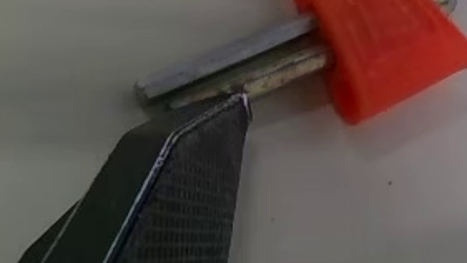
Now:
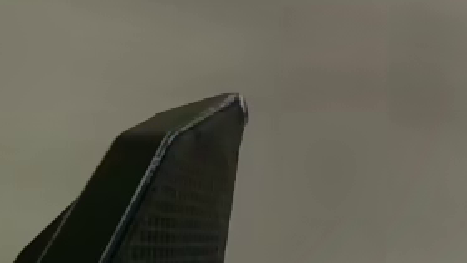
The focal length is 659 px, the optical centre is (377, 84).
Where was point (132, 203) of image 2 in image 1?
on the gripper
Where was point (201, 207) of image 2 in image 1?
on the gripper
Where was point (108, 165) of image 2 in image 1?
on the gripper
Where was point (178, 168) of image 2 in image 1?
on the gripper
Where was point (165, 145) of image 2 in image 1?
on the gripper
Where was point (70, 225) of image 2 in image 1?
on the gripper
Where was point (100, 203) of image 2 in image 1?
on the gripper
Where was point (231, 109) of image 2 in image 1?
on the gripper
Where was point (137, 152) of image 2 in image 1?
on the gripper
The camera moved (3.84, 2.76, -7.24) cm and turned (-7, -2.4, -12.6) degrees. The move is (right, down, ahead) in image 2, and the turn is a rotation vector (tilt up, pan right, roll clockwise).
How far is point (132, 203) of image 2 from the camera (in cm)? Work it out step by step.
In image 1: it moves with the camera, so can't triangulate
Estimated depth ≈ 6.5 cm
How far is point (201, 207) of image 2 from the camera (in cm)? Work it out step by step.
In image 1: it moves with the camera, so can't triangulate
Estimated depth ≈ 8.3 cm
